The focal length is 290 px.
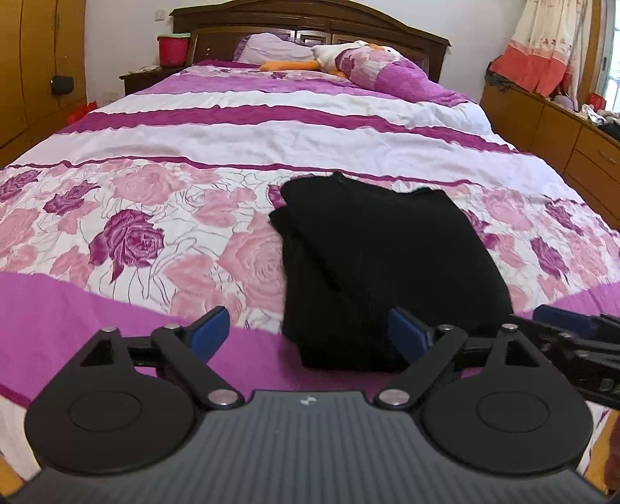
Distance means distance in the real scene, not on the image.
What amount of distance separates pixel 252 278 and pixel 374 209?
135 millimetres

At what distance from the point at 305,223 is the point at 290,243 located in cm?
3.8

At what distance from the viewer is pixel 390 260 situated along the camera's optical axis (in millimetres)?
226

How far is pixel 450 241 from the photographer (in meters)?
0.264

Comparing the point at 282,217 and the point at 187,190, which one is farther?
the point at 187,190

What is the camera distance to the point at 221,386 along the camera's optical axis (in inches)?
2.50

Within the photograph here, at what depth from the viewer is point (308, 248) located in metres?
0.243

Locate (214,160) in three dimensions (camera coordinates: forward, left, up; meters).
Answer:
(0.442, 0.156, 0.136)

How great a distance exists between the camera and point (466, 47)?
1.768m

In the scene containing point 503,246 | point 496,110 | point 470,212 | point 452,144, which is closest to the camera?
point 503,246

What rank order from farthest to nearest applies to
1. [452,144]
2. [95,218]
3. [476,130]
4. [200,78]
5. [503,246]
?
1. [200,78]
2. [476,130]
3. [452,144]
4. [503,246]
5. [95,218]

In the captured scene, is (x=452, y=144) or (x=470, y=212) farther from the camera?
(x=452, y=144)

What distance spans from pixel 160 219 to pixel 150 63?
92.58 inches

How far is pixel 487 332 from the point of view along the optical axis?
0.185 m

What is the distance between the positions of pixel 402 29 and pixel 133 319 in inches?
95.50

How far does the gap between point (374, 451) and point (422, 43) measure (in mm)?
2520

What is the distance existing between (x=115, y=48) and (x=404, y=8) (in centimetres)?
238.9

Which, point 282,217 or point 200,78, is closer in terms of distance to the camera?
point 282,217

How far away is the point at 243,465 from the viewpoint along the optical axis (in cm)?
4.0

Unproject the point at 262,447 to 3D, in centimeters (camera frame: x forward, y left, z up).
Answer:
(4.5, 0.9, -3.9)

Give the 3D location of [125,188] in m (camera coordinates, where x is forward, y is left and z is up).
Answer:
(0.338, 0.255, 0.076)

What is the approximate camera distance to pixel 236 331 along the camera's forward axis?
0.219 meters

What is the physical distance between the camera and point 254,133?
511 millimetres
